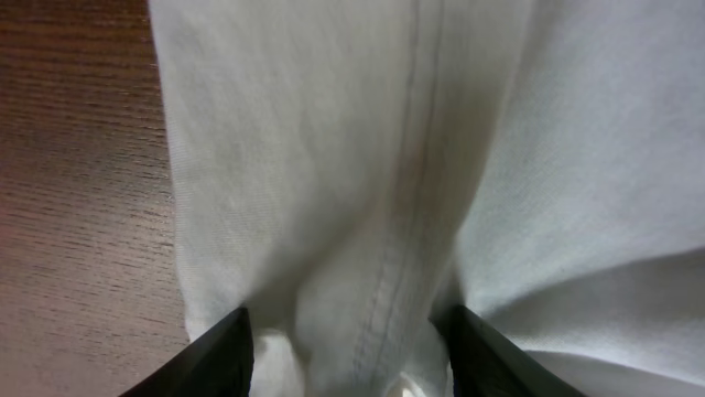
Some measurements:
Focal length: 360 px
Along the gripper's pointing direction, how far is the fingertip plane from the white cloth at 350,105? approximately 11 mm
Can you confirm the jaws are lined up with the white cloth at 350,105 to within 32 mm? nope
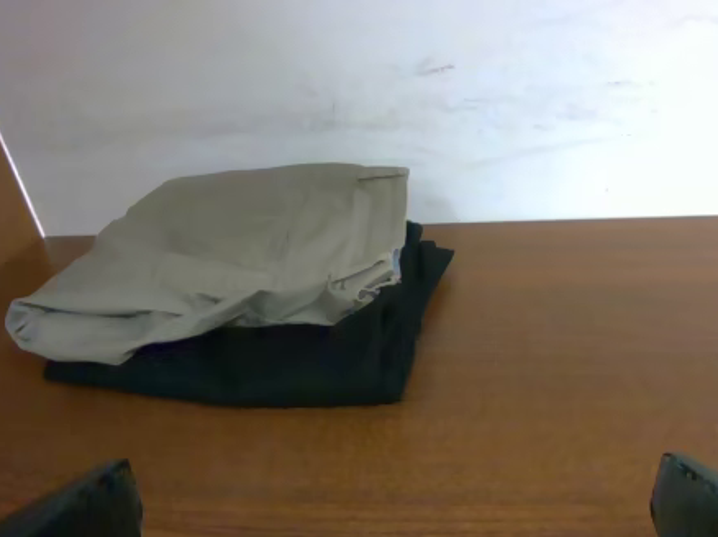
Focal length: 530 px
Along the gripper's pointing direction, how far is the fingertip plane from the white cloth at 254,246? approximately 350 mm
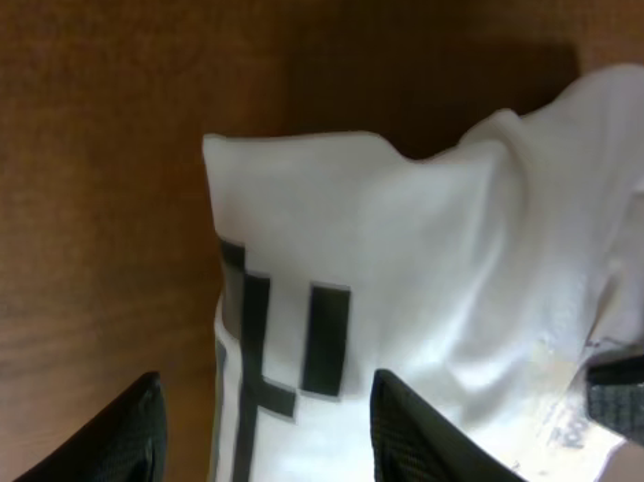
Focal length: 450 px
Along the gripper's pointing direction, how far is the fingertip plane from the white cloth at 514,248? approximately 45 mm
